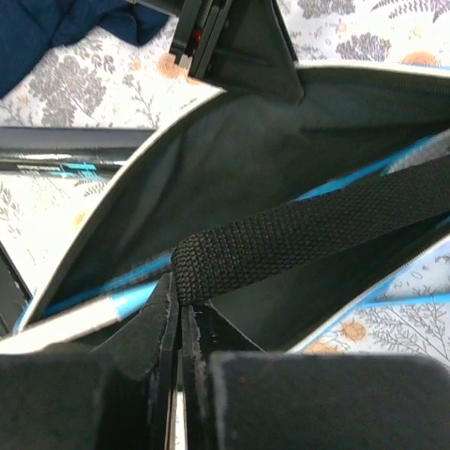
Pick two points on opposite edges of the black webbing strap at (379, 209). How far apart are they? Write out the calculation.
Real size ~ 1.9 cm
Opposite edges: (369, 180), (388, 233)
Apparent size = sqrt((388 - 369)**2 + (233 - 180)**2) = 56 px
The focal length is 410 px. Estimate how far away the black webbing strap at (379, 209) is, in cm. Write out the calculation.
Depth = focal length * real size / apparent size = 410 * 1.9 / 56 = 13.9 cm
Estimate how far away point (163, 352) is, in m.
0.079
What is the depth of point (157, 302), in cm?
10.9
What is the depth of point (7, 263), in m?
0.553
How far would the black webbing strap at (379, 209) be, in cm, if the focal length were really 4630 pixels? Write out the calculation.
Depth = focal length * real size / apparent size = 4630 * 1.9 / 56 = 157.1 cm
